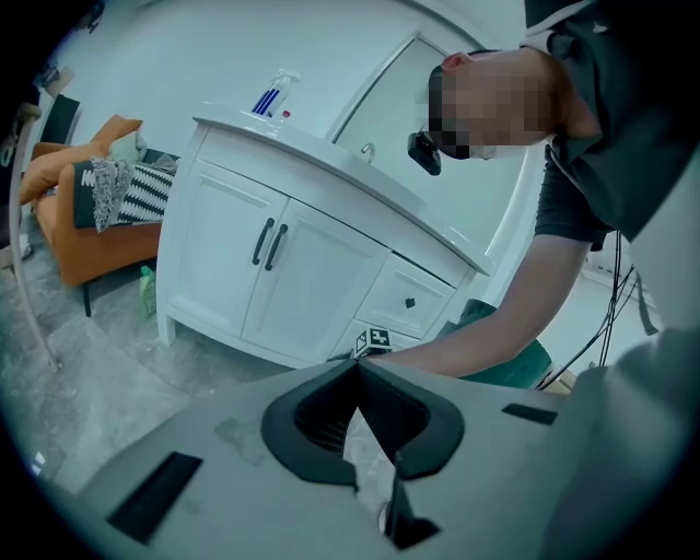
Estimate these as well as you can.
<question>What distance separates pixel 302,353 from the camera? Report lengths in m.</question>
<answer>about 0.495 m</answer>
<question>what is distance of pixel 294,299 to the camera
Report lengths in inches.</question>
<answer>about 17.0 in</answer>
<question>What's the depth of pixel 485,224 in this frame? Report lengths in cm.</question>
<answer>about 115.2 cm</answer>
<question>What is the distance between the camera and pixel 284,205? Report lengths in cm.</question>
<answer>about 35.4 cm</answer>
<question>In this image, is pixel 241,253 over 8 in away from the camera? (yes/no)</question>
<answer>yes</answer>
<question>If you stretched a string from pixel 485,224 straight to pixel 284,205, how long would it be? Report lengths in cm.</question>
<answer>about 154.5 cm</answer>
